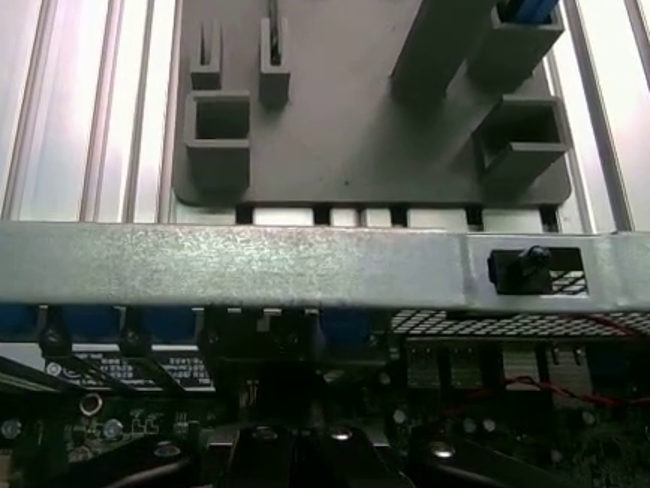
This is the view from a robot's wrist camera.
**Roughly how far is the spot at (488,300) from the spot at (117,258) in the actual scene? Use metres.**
around 0.07 metres

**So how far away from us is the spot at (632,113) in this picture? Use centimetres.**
around 35 centimetres

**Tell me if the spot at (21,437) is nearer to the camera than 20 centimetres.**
no

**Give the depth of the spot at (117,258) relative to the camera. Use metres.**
around 0.11 metres

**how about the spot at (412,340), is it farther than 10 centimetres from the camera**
yes

